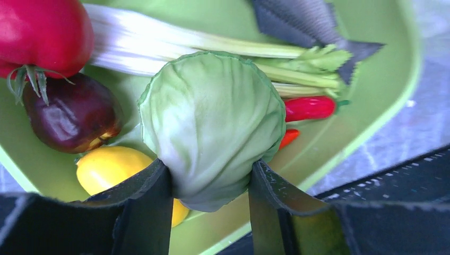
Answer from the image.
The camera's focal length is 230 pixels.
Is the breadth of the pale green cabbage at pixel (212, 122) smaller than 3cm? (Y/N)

N

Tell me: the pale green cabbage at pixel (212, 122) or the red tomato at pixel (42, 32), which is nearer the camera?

the pale green cabbage

